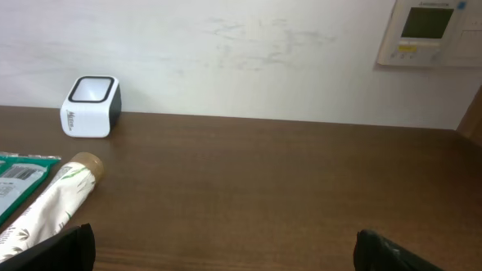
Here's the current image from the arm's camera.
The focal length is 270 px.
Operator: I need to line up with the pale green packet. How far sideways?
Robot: 0.30 m left
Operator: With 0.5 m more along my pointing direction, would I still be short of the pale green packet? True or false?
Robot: False
